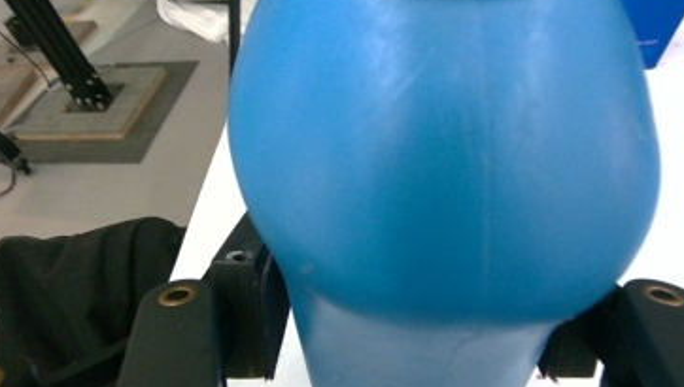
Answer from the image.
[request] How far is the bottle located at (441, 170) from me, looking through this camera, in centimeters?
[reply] 4.8
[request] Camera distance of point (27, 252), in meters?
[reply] 0.392
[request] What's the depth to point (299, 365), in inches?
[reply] 8.7
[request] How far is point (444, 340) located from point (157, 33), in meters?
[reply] 2.217
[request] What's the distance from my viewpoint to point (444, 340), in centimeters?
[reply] 5.9
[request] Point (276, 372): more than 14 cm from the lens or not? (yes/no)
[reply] Yes
